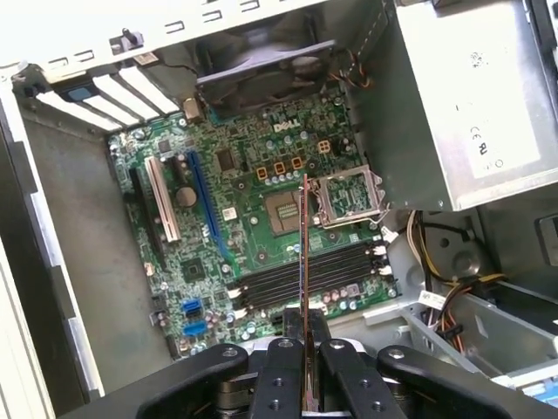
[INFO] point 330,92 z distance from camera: 35.0 cm
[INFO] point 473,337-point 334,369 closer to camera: point 334,369
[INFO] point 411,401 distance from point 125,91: 27.9 cm
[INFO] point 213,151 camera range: 35.2 cm
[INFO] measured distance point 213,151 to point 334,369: 28.8 cm
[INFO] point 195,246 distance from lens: 35.4 cm
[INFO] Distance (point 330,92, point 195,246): 20.9 cm
